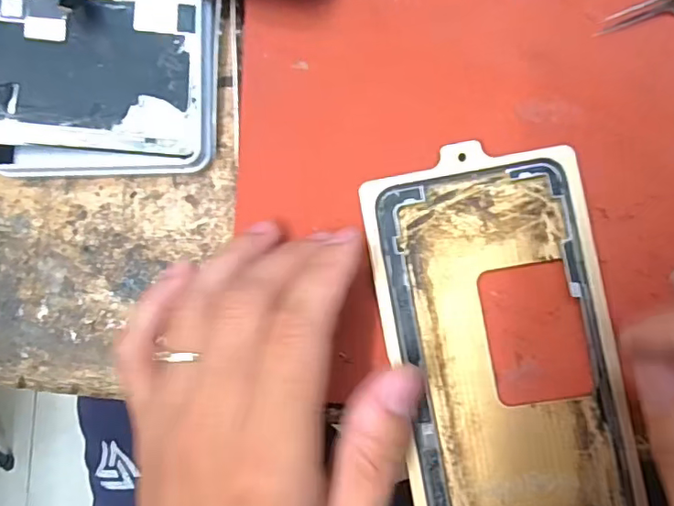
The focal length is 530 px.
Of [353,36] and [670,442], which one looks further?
[353,36]

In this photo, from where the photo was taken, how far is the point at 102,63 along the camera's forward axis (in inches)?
8.87

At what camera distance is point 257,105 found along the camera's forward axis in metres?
0.231

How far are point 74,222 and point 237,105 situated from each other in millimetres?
91

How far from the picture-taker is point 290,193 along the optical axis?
0.229 m

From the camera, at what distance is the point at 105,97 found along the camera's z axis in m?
0.226

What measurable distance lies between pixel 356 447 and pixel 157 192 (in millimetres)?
139

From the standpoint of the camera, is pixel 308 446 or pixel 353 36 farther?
pixel 353 36

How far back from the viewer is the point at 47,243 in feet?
0.773

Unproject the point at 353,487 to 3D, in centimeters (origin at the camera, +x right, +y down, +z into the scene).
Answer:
(0.5, 7.8, 17.6)

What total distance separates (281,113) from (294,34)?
0.034m

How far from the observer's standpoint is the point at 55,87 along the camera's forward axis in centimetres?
22.1

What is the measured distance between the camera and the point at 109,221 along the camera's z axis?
235 millimetres

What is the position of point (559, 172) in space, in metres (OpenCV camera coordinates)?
(0.086, -0.031, 0.216)

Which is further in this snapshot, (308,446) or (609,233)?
(609,233)

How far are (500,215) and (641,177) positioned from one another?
0.187 feet

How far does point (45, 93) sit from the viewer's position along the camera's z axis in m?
0.221

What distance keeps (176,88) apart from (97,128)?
1.51 inches

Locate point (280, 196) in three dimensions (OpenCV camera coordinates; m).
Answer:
(-0.025, -0.024, 0.228)

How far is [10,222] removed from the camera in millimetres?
237

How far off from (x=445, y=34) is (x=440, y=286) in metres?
0.106
